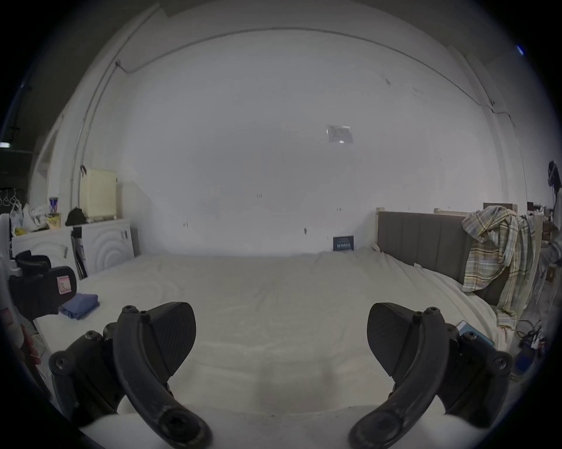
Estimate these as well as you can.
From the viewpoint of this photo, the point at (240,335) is 0.39 meters away.
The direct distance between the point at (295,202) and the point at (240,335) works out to 0.99 meters.
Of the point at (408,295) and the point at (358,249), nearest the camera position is the point at (408,295).
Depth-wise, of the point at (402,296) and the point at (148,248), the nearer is the point at (402,296).
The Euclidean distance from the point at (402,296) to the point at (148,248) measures 1.90 meters.
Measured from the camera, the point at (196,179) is 1.21 meters away.
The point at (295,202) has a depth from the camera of 1.23 meters.
